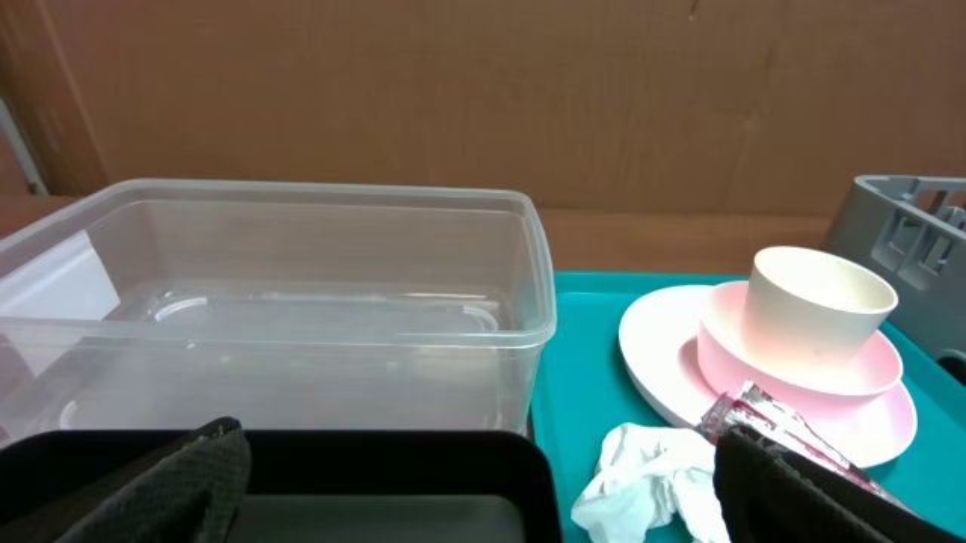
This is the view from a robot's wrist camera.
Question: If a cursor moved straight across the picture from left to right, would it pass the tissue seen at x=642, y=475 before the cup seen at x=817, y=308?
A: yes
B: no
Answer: A

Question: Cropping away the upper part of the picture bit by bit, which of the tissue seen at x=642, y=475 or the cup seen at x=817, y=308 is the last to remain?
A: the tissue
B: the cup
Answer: A

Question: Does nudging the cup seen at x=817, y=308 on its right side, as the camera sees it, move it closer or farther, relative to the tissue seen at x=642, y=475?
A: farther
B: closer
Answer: B

